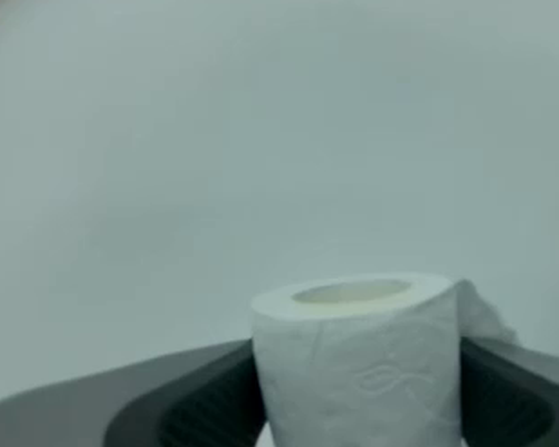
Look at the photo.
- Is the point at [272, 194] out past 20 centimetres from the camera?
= Yes
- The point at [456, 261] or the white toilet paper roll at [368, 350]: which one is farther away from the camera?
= point at [456, 261]
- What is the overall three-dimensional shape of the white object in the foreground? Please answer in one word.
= Cylinder
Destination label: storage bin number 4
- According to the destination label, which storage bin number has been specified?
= Bin number 4
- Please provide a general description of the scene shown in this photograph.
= A white roll of toilet paper stands upright between two black gripper fingers at the bottom of the view. Behind it are a grey surface and a large, plain, pale expanse. The image is somewhat blurred.
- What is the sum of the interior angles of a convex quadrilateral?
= The interior angles of a convex quadrilateral sum to 360 degrees.
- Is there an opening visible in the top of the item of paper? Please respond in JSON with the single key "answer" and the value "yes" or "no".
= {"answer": "yes"}
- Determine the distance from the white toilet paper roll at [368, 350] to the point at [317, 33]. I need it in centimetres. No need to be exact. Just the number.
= 35
